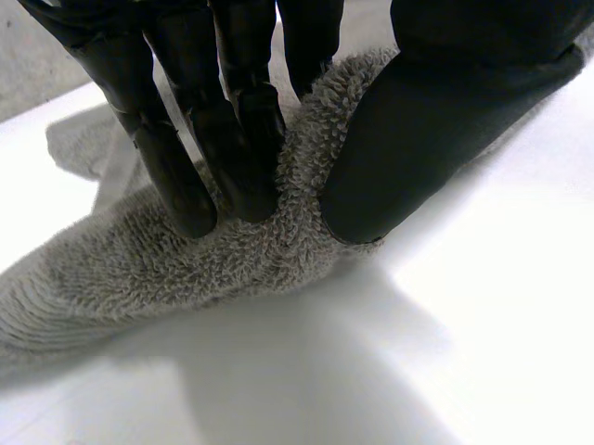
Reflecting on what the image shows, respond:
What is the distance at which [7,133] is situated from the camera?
472mm

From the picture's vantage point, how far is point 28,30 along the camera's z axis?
0.491m

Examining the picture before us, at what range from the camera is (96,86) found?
1.720ft

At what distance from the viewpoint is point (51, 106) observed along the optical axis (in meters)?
0.514

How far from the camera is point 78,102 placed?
0.497 meters

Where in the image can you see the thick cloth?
[187, 269]

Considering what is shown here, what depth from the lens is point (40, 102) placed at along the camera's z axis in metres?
0.531

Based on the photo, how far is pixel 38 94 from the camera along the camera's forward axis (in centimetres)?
52.6

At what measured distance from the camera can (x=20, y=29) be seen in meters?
0.487
